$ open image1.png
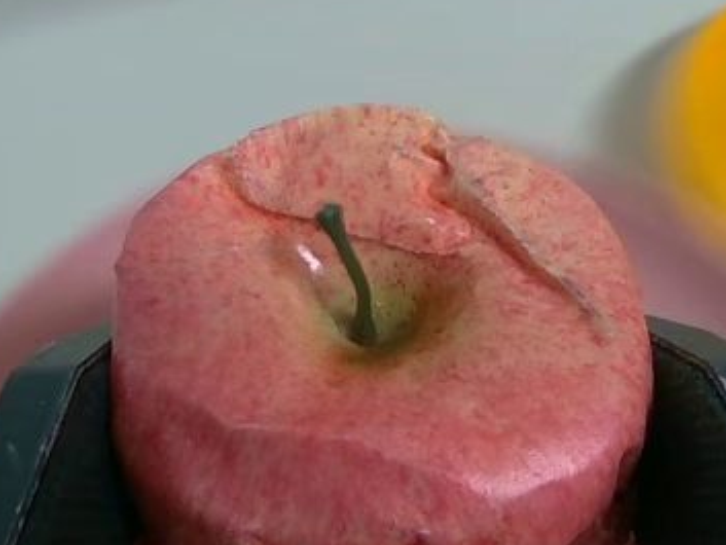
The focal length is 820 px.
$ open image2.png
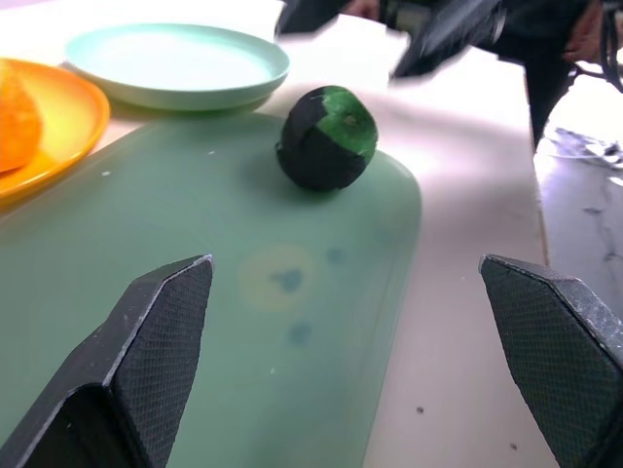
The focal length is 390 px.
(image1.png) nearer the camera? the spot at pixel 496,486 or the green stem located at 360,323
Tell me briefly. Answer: The nearer one is the spot at pixel 496,486.
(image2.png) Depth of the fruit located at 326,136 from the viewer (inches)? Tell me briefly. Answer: Depth: 8.4in.
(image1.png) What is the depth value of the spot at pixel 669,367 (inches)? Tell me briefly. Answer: Depth: 3.2in.
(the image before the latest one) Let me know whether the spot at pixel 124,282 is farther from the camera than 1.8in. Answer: Yes.
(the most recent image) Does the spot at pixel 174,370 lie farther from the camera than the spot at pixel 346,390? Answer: No.
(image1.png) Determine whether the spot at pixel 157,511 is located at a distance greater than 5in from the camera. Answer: No.
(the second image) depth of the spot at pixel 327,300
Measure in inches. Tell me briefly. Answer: Its depth is about 7.4in.
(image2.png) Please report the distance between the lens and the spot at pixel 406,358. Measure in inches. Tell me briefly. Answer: The spot at pixel 406,358 sits about 6.7in away.
